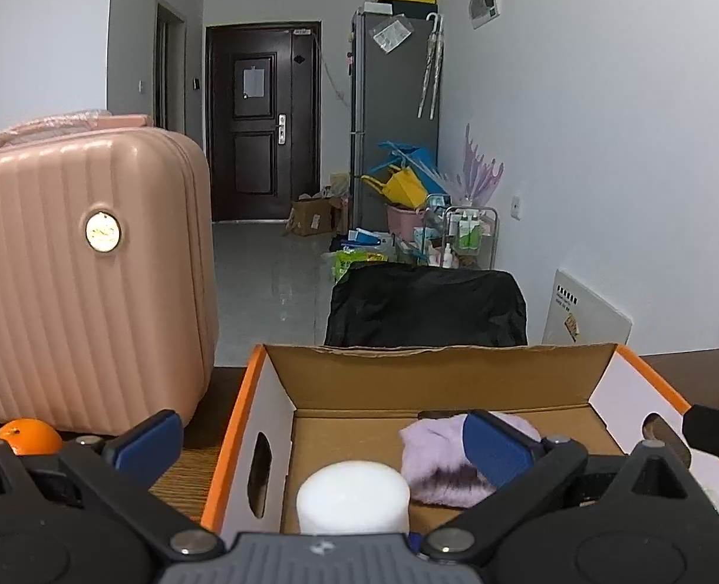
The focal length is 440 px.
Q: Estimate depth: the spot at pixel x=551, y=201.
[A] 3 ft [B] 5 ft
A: [B]
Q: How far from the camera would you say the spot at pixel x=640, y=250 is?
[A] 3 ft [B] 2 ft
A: [A]
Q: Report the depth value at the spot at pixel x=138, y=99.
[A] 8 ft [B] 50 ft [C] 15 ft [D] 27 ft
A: [A]
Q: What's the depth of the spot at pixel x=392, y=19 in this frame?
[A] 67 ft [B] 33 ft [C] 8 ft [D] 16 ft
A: [C]
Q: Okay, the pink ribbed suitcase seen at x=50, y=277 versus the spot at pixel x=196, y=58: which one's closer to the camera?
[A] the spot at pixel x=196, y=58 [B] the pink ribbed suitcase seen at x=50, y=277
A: [B]
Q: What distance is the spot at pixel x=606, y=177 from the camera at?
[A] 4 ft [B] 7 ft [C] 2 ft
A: [A]
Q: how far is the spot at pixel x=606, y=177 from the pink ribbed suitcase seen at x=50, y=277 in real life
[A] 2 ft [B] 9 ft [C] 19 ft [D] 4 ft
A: [D]
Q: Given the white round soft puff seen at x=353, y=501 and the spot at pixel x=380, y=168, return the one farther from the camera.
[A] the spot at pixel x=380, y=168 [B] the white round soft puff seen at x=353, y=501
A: [A]
